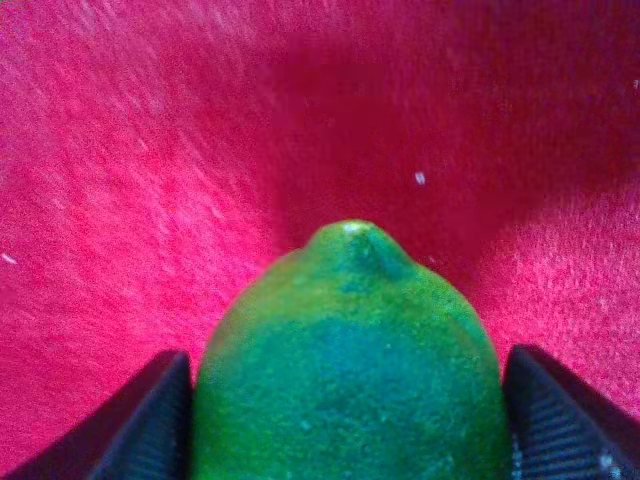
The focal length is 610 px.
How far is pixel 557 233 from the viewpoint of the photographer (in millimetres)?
158

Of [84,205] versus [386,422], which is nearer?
[386,422]

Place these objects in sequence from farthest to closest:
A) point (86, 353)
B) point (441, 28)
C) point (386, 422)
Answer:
point (86, 353) → point (441, 28) → point (386, 422)

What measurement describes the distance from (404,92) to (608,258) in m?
0.07

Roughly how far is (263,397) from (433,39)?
0.10 m

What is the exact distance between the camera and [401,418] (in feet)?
0.30

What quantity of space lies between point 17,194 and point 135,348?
2.26 inches

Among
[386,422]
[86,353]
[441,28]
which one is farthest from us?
[86,353]

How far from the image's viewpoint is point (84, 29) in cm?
15.7

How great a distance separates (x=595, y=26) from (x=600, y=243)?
5.4 centimetres

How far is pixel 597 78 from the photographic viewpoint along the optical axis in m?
0.14

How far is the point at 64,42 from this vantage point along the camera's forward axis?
0.521ft

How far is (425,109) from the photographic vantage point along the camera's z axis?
0.15 m

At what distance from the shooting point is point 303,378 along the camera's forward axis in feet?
0.30

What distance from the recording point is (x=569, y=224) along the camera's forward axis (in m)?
0.16

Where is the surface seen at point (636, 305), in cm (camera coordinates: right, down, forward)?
(8.4, 1.8, 16.2)

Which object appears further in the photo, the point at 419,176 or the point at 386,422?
the point at 419,176

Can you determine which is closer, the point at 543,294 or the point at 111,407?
the point at 111,407

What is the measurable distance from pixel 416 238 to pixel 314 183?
0.03m

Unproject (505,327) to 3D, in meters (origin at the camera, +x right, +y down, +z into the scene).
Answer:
(0.052, 0.025, 0.170)

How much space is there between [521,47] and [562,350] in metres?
0.08

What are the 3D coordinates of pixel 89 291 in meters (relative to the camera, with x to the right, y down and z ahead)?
(-0.070, 0.017, 0.186)

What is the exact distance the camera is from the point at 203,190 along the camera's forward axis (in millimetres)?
168
